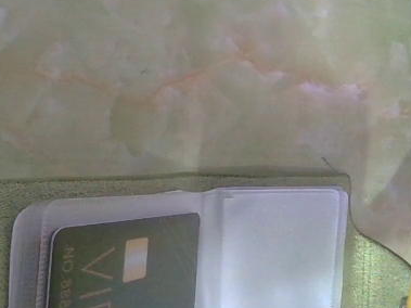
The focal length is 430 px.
1. Identify the one closer to the camera: the black card @ <125, 299> or the table @ <115, 33>.
black card
2. Please compare the point at <386, 20> and the point at <237, 198> and say which is nearer to the camera.
point at <237, 198>
3. the depth at the point at <378, 121>? (in millimeters) Digits only.
203
4. what depth is the point at <360, 71> at
(in millimeters) Digits only.
197
5. Need depth of the point at <104, 176> from the camera. (in millimeters) Digits only.
140
6. In this picture, how far from the camera is the point at <379, 296>? (in millimeters) Digits only.
199
7. In this picture, how far from the camera is the point at <88, 265>? (in millimeters) Digits only.
106
